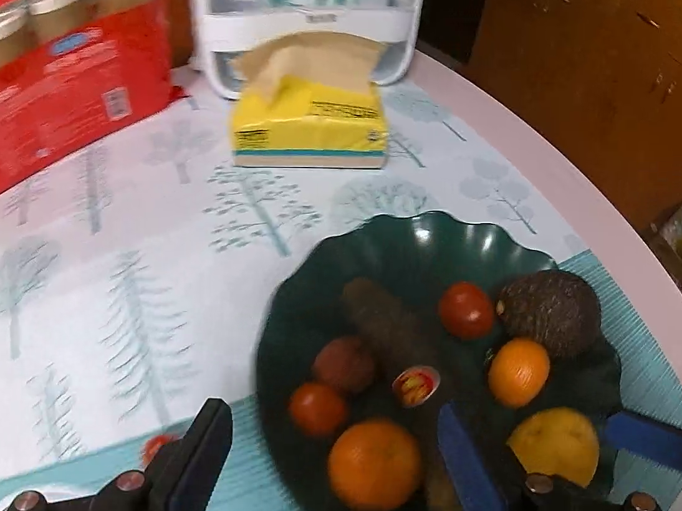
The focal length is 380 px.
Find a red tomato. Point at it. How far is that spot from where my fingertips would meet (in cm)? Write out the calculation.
Where the fingertips would meet: pixel (330, 408), depth ≈ 13.1 cm
Red tomato: pixel (465, 308), depth ≈ 22.5 cm
Forward = object depth - fingertip depth = 22.5 - 13.1 = 9.4 cm
Right of the fingertips ≈ 8.2 cm
Down from the fingertips ≈ -3.5 cm
Total distance = √(forward² + right² + down²) = √(9.4² + 8.2² + (-3.5)²) = 13.0 cm
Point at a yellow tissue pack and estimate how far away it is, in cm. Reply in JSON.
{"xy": [308, 116], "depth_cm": 28.3}
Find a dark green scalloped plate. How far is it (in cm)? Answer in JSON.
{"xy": [433, 242], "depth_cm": 26.2}
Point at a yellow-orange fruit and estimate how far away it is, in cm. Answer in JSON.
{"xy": [555, 444], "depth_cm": 15.7}
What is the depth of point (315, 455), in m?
0.183
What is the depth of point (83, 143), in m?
0.333
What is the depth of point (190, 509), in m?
0.076
